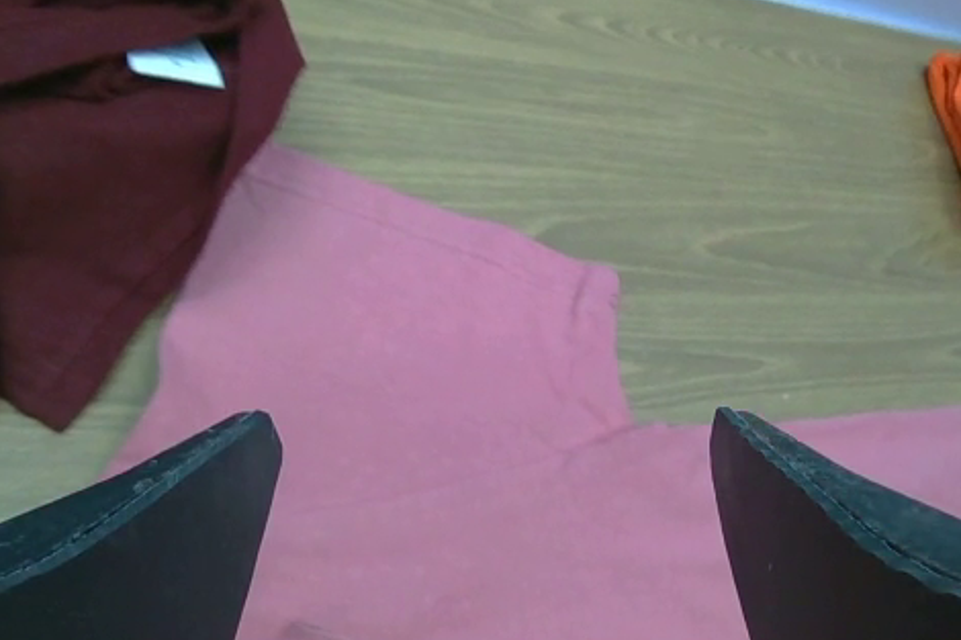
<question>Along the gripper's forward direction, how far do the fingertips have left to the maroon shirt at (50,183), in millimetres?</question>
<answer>Estimated 127 mm.</answer>
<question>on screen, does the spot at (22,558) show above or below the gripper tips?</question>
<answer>In the photo, the spot at (22,558) is below the gripper tips.</answer>
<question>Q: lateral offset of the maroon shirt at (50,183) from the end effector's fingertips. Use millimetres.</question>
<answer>153 mm to the left to line up with the maroon shirt at (50,183).</answer>
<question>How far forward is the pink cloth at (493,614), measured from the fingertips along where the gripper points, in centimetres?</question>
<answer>The pink cloth at (493,614) is 3.0 cm ahead.</answer>
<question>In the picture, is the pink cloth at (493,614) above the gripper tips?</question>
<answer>No.</answer>
